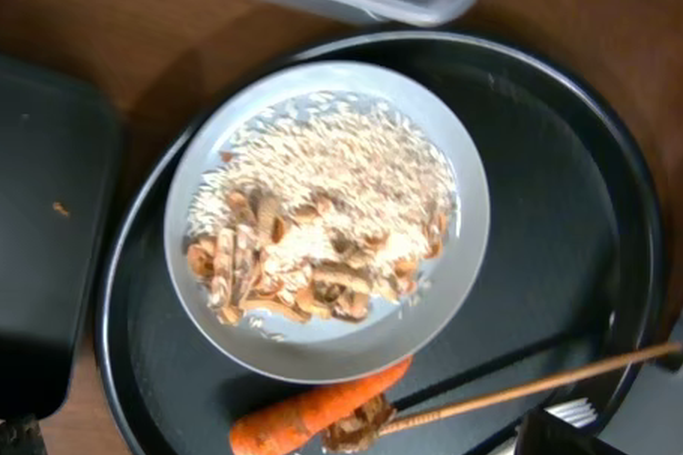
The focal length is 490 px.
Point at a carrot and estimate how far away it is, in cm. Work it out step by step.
Location: (272, 431)
Edges: (231, 449), (394, 383)
Apparent size = √((394 − 231)² + (449 − 383)²) = 176 px
True size ≈ 11.3 cm
Depth = focal length × true size / apparent size = 490 × 11.3 / 176 = 31.5 cm
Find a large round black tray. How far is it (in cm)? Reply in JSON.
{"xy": [559, 310], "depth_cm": 33.7}
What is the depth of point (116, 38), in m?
0.251
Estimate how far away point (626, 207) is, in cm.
30.9
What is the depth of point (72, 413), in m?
0.316
